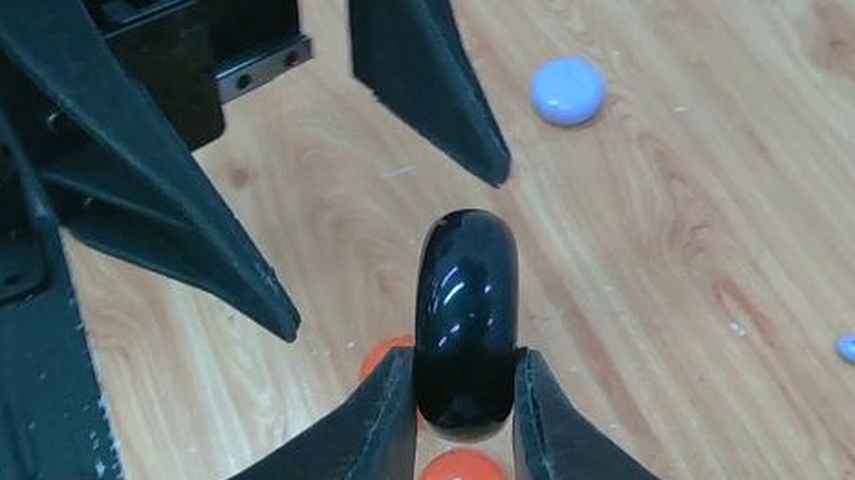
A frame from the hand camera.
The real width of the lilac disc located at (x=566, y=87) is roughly 0.050 meters.
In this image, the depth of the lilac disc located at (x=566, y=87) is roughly 0.483 meters.
